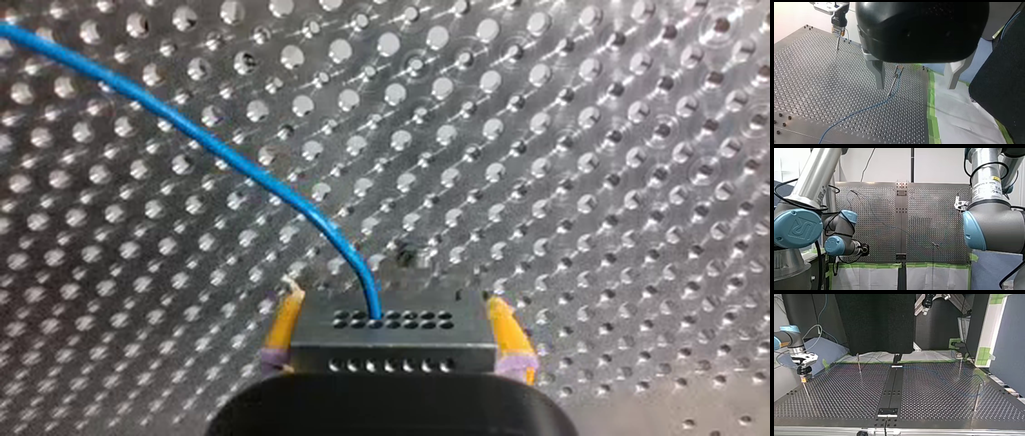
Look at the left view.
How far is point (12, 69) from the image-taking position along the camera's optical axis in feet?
0.765

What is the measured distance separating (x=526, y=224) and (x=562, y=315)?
5.6 cm

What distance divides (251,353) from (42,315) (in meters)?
0.111

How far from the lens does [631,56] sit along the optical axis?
0.735ft

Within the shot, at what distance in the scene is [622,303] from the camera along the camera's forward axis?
0.905 ft

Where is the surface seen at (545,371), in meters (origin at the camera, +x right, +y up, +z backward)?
(0.085, -0.074, -0.296)

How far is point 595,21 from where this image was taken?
0.718 feet

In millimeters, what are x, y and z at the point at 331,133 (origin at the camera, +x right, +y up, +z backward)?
(-25, 44, -242)

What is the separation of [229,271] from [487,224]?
13.0 cm

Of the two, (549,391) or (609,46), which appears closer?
(609,46)

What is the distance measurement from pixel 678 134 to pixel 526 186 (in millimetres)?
67

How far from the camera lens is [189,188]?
256mm

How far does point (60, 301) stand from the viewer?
0.285m

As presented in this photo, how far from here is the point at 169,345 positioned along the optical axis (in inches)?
11.70

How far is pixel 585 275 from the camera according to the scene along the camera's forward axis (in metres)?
0.272

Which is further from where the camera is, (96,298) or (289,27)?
(96,298)

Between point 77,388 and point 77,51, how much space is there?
189 mm

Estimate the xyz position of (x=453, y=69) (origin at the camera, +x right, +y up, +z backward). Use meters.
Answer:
(0.027, 0.068, -0.228)

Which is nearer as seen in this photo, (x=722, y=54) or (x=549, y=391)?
(x=722, y=54)

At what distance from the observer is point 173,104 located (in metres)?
0.238

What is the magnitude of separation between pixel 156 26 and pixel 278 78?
0.052m
